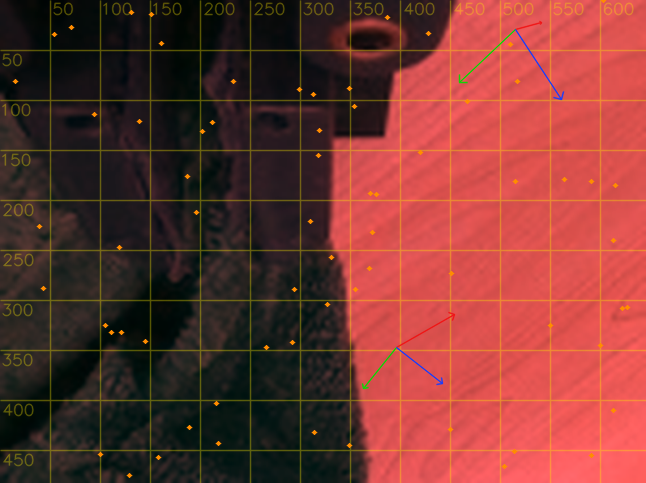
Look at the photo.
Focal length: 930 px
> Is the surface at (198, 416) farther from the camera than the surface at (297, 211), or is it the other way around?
surface at (198, 416)
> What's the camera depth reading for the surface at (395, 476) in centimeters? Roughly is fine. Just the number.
28
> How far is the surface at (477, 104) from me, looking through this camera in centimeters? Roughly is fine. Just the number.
22
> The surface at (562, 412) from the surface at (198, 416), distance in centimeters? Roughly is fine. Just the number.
18
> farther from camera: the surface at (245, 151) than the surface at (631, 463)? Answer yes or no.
No
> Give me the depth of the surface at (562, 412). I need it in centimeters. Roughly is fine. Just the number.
27
